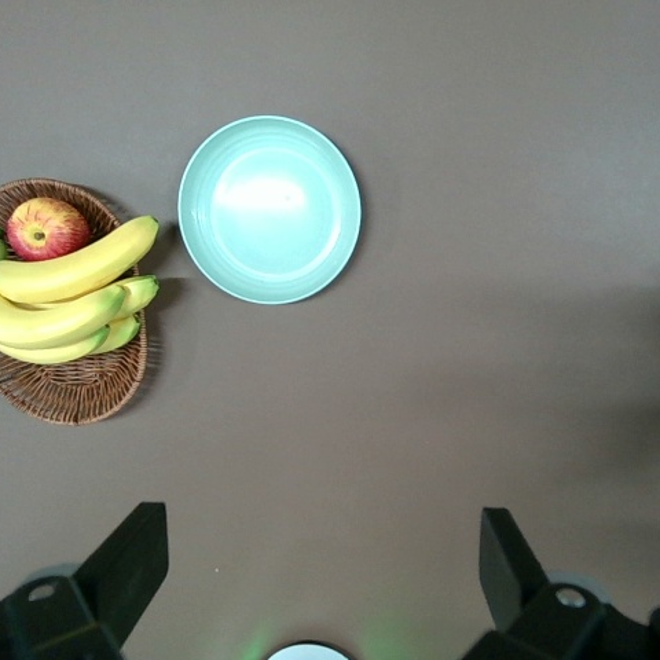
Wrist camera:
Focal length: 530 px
Question: With the gripper opened to 40 centimetres, will the plate @ (268,193) fit between the fingers? Reply YES or NO.
Answer: YES

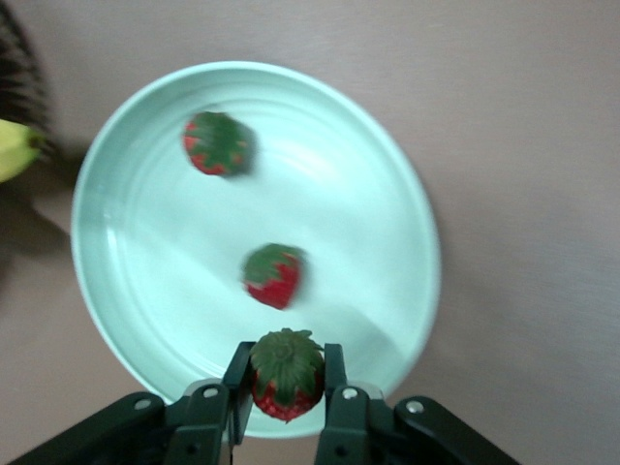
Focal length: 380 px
Question: With the gripper opened to 5 centimetres, will the strawberry @ (287,358) fit between the fingers? Reply YES or NO.
Answer: YES

